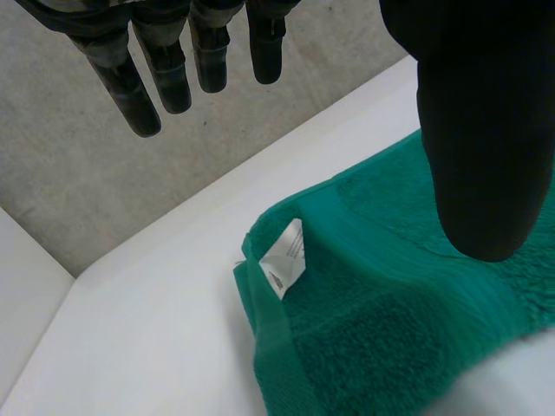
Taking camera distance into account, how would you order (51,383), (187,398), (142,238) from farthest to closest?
(142,238) > (51,383) > (187,398)

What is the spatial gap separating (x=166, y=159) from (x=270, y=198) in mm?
292

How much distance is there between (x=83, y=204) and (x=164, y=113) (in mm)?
216

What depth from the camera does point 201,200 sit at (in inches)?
22.92

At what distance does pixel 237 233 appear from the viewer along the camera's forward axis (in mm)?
378

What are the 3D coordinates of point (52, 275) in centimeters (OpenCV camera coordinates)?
(-37.3, 10.6, 55.7)

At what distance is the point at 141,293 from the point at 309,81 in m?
0.48

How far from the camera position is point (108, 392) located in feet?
0.84

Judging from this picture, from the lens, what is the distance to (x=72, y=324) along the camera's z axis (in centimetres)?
41.8

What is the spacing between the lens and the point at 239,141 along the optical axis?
64.3cm

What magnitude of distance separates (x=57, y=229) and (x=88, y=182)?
101 mm

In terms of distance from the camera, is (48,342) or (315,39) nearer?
(48,342)

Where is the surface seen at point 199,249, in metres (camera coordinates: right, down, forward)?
(-0.093, 0.045, 0.399)

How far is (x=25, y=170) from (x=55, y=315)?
0.819ft

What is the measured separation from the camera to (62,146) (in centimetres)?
56.5

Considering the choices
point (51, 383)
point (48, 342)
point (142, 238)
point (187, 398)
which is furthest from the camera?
point (142, 238)

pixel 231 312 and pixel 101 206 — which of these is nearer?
pixel 231 312

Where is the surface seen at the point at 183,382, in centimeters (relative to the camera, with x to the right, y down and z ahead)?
(-6.3, 11.3, 22.3)

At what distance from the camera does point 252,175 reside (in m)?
0.54

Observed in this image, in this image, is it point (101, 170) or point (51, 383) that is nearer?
point (51, 383)

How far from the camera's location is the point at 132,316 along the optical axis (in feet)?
1.12

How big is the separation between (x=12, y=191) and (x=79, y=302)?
0.24 m

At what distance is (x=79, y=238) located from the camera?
2.011 feet
